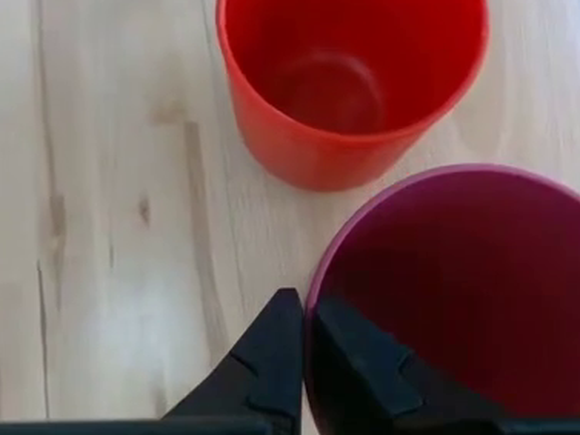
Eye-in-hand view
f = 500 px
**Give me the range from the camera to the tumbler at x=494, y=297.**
Approx. 140 millimeters

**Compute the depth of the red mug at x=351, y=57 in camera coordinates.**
Approx. 232 millimeters

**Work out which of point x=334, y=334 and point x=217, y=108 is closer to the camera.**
Point x=334, y=334

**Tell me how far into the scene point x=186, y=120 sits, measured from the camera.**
Approx. 399 millimeters

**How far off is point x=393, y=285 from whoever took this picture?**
Approx. 153 millimeters

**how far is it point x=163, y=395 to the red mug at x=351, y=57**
Approx. 270 millimeters

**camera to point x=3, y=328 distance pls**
Approx. 362 millimeters

